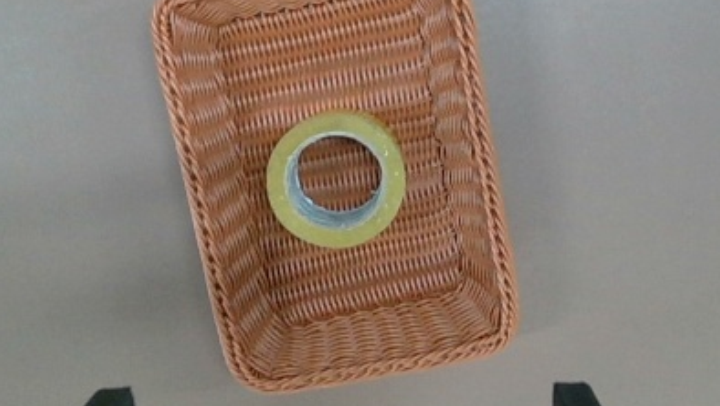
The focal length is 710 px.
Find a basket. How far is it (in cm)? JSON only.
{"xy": [360, 28], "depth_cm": 59.3}
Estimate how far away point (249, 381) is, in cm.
57.9
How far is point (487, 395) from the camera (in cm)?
64.2
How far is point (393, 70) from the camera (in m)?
0.60
